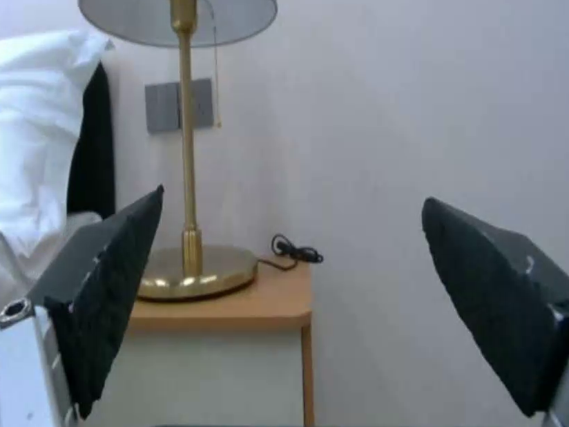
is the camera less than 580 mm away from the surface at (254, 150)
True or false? false
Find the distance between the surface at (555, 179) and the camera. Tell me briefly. Maybe 771 mm.
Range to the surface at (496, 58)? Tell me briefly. Somewhere near 766 mm.
